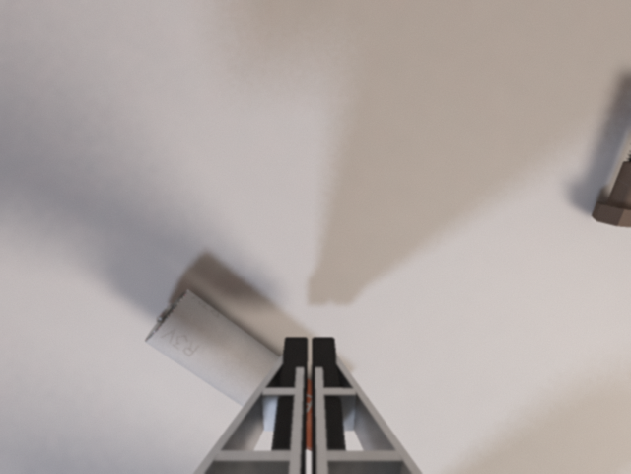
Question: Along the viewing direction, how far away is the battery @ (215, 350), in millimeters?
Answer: 95 mm.

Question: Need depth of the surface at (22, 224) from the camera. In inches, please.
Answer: 3.9 in.

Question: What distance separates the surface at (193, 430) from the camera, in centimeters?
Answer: 12.7 cm.

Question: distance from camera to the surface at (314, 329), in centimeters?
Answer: 11.3 cm.

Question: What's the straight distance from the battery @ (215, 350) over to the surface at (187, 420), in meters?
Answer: 0.051 m.

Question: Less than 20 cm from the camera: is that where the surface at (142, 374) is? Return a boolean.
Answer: True

